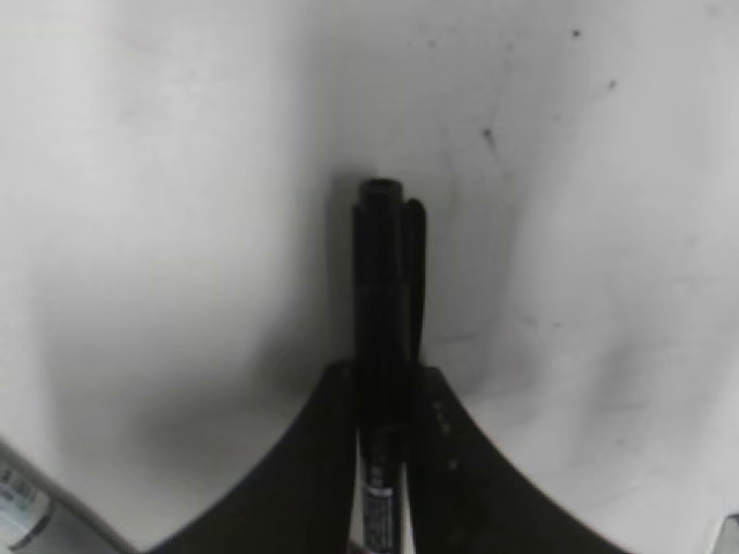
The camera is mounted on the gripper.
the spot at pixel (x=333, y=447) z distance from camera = 86 mm
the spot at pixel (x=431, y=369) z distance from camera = 116 mm
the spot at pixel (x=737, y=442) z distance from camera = 143 mm
